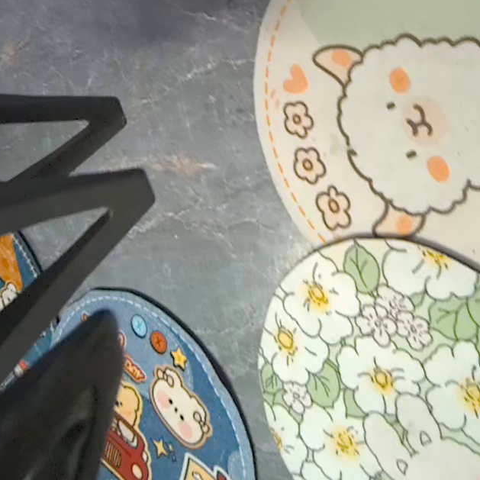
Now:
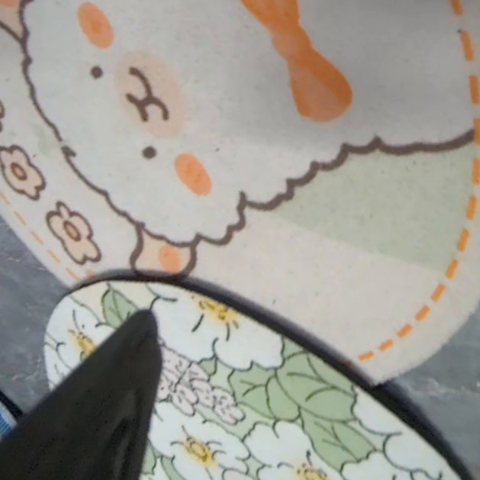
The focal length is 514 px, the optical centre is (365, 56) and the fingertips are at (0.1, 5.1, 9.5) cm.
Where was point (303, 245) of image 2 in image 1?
out of view
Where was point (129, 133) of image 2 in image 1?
[401, 142]
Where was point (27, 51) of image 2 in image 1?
[346, 91]
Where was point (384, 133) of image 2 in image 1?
out of view
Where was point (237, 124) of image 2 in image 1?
[475, 139]
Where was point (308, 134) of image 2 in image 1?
out of view
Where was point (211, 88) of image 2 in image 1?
[464, 118]
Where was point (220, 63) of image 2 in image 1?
[473, 105]
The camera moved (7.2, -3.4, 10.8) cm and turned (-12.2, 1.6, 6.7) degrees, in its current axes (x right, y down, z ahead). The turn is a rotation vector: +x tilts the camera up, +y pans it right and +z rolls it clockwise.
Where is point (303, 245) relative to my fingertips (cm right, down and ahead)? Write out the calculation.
Match in image 1: out of view, so can't triangulate
Depth ≈ 12.3 cm
Right of the camera ≈ -1.5 cm
Down from the camera ≈ 4.2 cm
From the fingertips = (right, down, depth) - fingertips = (-1.5, 4.2, 12.3) - (0.1, 5.1, 9.5) = (-1.6, -0.9, 2.8) cm
Between the fingers? no
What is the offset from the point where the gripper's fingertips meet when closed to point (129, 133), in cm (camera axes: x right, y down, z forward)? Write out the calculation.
Match in image 1: (401, 142)
Lens distortion: small
Corrected for the turn = (401, 142) rotated by (12.2, -1.6, -6.7) degrees = (390, 28)
Disparity in x = 390 - 129 = 261 px
Pixels from centre = 390 - 365 = 25 px
Depth = (focal length × move right - pixels from centre × move ahead) / disparity = (514 × 7.2 - 25 × 10.8) / 261 = (3700.8 - 270) / 261 = 3430.8 / 261 = 13.1 cm
Right of the camera ≈ -6.0 cm
Down from the camera ≈ 1.8 cm
From the fingertips = (right, down, depth) - fingertips = (-6.0, 1.8, 13.1) - (0.1, 5.1, 9.5) = (-6.1, -3.3, 3.6) cm
Between the fingers? no
